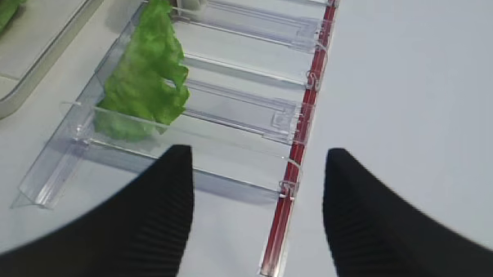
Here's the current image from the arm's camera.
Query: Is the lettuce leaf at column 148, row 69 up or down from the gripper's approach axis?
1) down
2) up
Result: 1)
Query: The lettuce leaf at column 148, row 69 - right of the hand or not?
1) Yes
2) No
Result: 2)
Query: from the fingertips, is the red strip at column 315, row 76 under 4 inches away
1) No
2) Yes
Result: 1)
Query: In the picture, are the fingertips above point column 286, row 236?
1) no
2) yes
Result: 2)
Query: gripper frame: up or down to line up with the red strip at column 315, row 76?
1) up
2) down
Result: 2)
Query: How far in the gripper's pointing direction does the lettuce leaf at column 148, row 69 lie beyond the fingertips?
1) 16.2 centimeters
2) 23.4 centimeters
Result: 1)
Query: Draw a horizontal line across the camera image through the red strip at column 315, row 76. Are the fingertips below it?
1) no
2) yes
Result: 2)
